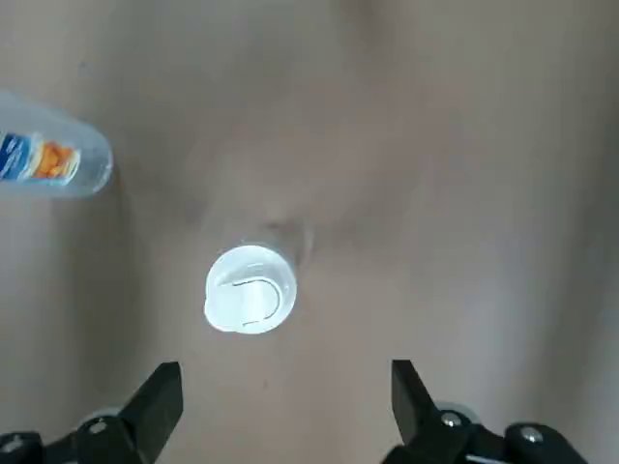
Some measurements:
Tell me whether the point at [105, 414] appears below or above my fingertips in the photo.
In the photo, the point at [105, 414] is below the fingertips.
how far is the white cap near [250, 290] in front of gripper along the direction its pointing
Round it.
The white cap near [250, 290] lies ahead of the gripper tips, along the gripper axis, by 6 cm.
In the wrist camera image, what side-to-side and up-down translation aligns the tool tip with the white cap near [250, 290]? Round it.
Aiming the tool tip at the white cap near [250, 290] without moving forward requires 3 cm to the left and 1 cm up.
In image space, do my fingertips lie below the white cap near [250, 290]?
Yes.
